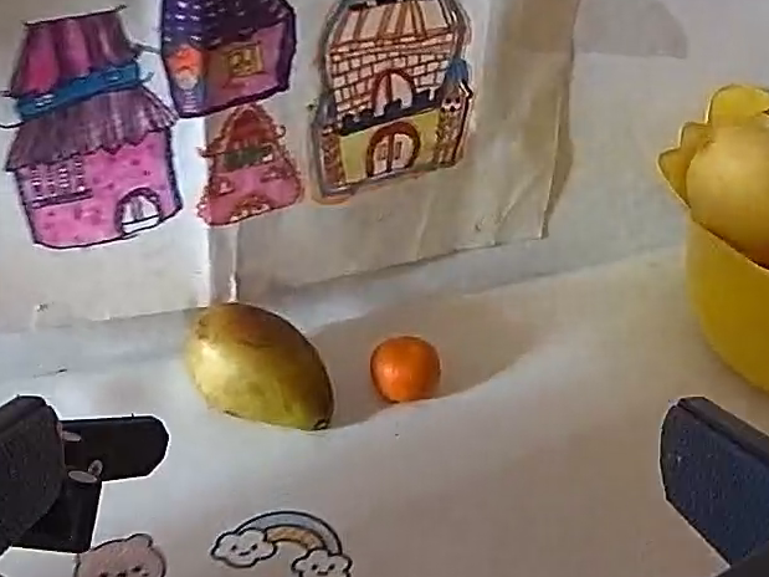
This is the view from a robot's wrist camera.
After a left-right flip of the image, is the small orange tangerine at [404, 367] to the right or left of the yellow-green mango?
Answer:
left
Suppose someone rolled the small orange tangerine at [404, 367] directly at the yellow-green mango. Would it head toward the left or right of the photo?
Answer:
left
